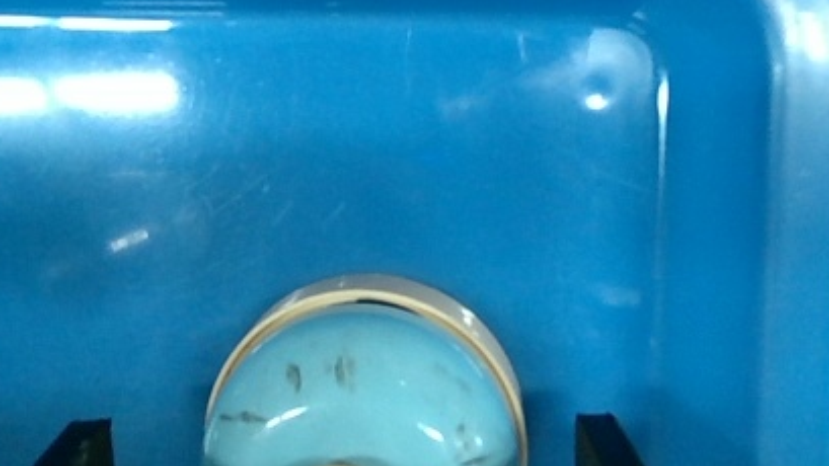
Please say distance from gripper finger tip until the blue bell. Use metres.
0.039 meters
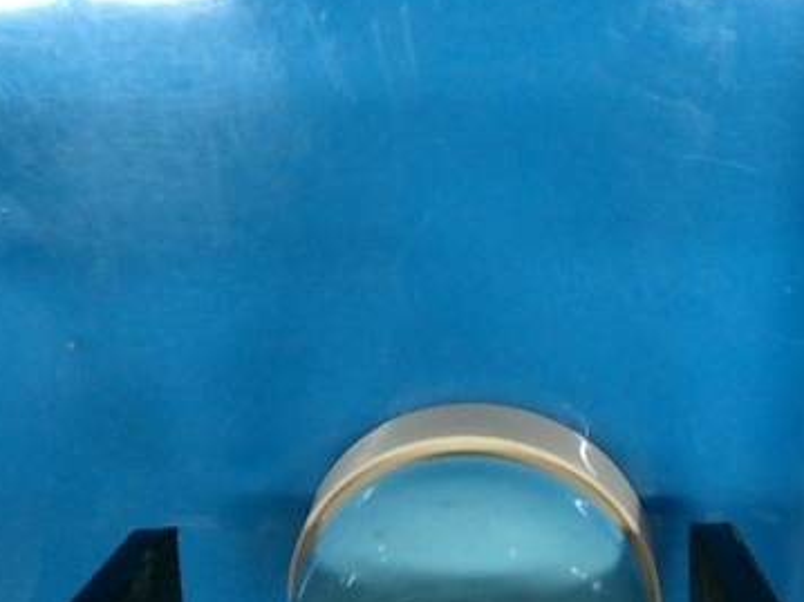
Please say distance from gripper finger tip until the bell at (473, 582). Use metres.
0.042 meters
